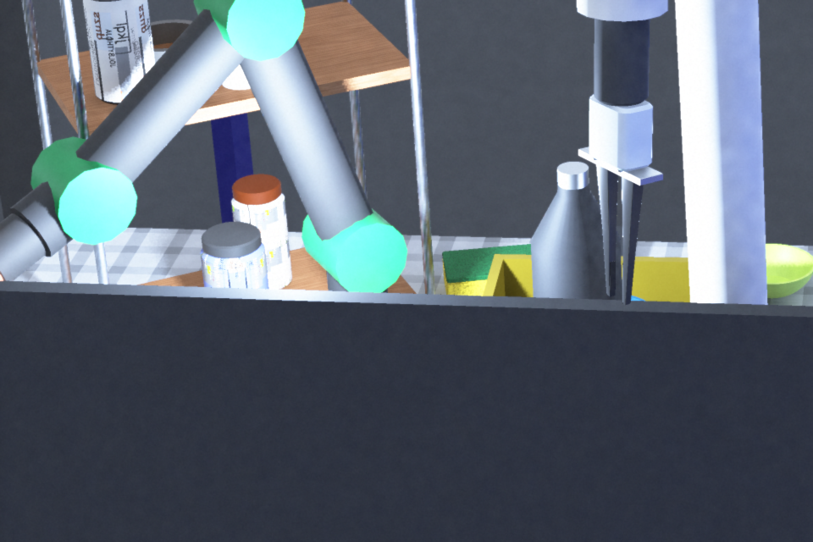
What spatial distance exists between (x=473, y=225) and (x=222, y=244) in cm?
233.6

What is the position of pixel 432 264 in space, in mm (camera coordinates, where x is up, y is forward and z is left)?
(7, 2729, -29)

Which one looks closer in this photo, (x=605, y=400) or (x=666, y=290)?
(x=605, y=400)

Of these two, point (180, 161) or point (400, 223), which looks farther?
point (180, 161)

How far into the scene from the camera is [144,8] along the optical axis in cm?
254.9

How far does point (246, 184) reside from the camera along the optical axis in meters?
2.787

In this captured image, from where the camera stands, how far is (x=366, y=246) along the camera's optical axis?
2.550 m

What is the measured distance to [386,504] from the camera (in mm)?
2295

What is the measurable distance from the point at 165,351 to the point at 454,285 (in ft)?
1.937

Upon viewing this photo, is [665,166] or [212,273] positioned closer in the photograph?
[212,273]

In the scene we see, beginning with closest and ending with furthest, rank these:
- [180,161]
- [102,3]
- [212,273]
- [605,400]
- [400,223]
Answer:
[605,400]
[102,3]
[212,273]
[400,223]
[180,161]

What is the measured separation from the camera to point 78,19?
6.185m

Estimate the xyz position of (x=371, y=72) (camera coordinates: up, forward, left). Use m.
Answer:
(0.211, 2.615, 0.037)

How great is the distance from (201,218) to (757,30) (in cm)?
303.5

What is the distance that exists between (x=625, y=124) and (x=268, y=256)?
920 millimetres

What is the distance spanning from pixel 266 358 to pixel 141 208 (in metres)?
2.963

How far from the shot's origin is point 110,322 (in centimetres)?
225.9

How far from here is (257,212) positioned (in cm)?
277.0

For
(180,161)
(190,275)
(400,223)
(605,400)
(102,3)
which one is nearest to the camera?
(605,400)

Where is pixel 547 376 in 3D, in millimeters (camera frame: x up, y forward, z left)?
(-94, 2198, -126)

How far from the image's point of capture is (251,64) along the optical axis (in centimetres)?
243.8

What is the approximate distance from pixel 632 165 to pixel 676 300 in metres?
0.777

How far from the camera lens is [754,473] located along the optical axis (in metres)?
2.204
